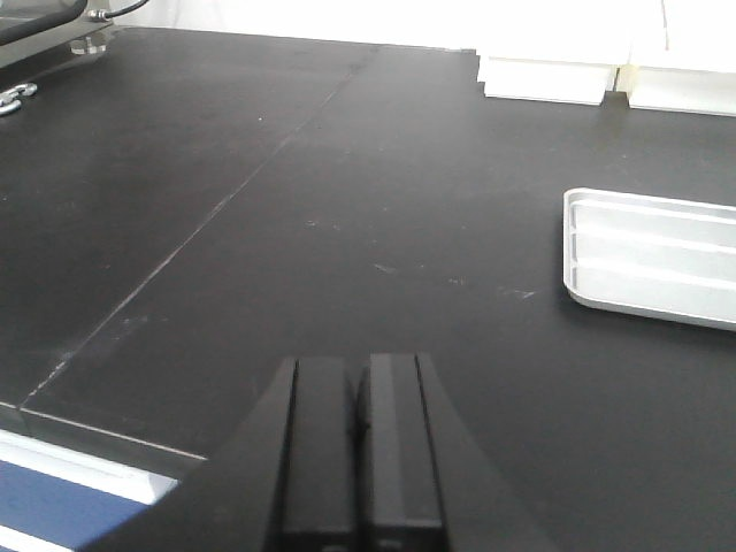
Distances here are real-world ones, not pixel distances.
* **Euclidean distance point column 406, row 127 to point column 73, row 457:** 0.450 m.
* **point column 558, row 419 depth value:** 0.291 m.
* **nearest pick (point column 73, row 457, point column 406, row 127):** Point column 73, row 457.
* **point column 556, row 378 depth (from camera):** 0.313 m.
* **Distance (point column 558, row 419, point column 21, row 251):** 0.388 m.
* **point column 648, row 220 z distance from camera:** 0.436 m.
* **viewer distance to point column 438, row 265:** 0.403 m.
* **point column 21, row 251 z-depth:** 0.427 m.
